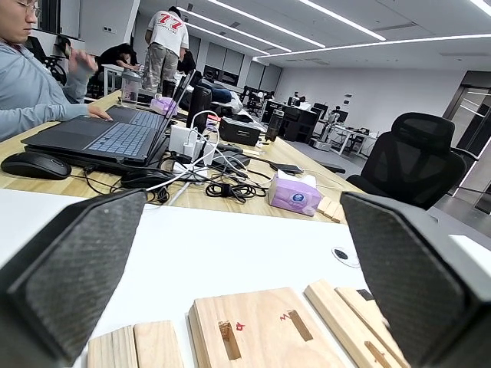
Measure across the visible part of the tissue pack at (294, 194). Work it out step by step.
True size ≈ 9.2 cm
Opposite edges: (290, 210), (299, 179)
Size in pixels = √((299 − 290)² + (210 − 179)²) = 32 px
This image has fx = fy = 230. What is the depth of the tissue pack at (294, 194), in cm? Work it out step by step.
Depth = focal length × true size ÷ size in pixels = 230 × 9.2 ÷ 32 = 66.1 cm
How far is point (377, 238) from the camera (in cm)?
7.1
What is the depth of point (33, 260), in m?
0.047
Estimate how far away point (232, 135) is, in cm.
120.3
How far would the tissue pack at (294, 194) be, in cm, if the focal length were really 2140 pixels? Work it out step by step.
Depth = focal length × true size ÷ size in pixels = 2140 × 9.2 ÷ 32 = 615.2 cm
